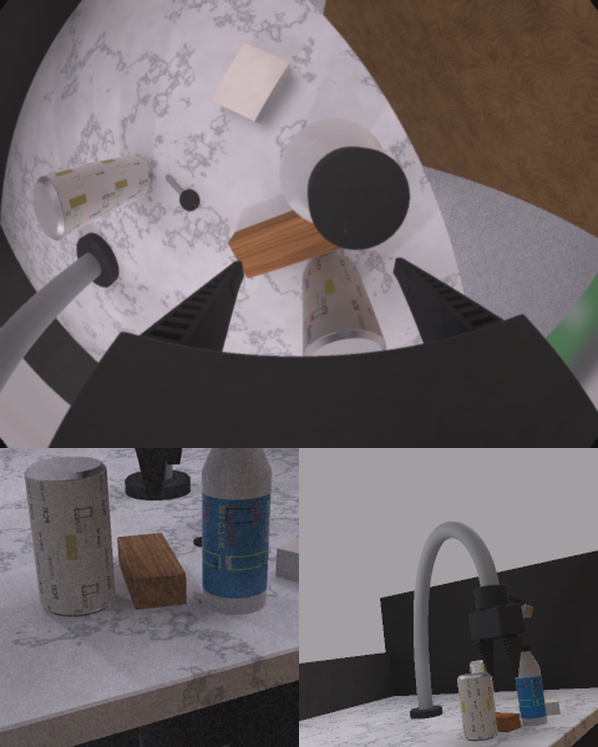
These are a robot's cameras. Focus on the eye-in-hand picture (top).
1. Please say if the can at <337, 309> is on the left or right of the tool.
right
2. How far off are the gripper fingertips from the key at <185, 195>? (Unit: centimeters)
~17.3 centimeters
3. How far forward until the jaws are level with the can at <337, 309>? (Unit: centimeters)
~1.1 centimeters
